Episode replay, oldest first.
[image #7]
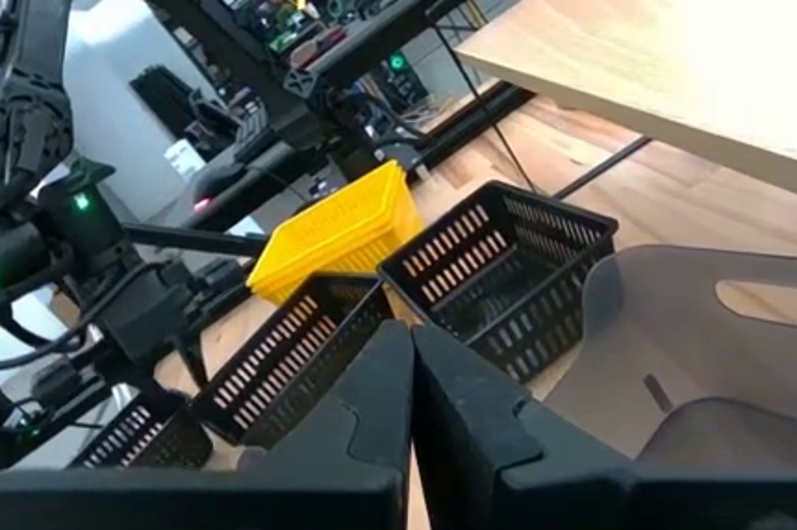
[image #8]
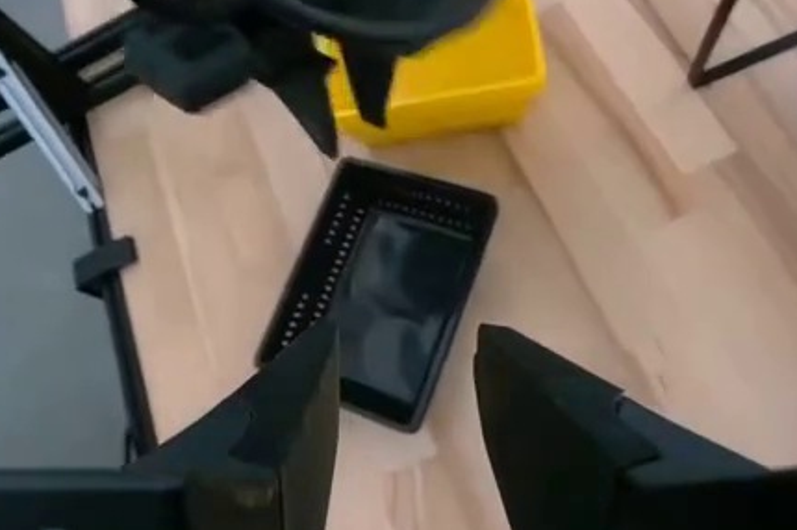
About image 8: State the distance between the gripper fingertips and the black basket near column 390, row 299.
33.5 cm.
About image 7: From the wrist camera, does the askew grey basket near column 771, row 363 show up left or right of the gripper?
Right.
